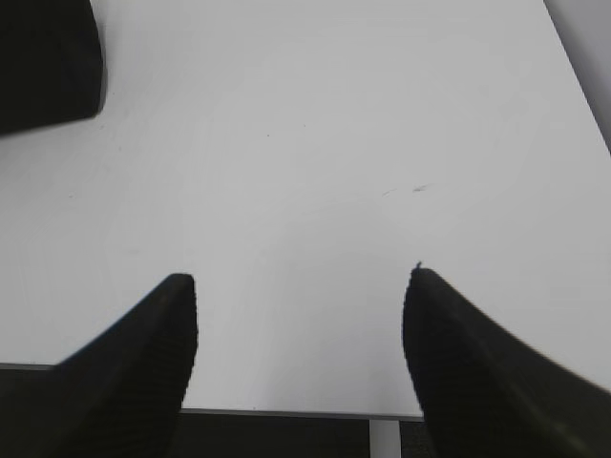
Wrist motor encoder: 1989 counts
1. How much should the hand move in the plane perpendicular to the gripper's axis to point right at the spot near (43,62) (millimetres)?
left: 206 / up: 25
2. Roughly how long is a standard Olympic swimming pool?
An Olympic swimming pool is 50 metres long.
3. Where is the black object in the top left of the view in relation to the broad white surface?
The black object is on the white surface, over at its left side.
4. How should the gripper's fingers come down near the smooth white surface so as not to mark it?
Slowly, stopping before they scrape it.
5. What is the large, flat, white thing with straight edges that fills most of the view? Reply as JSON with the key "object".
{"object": "table"}
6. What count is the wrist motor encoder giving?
The wrist motor encoder reads 1989 counts.
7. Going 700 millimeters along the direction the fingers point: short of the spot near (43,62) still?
no
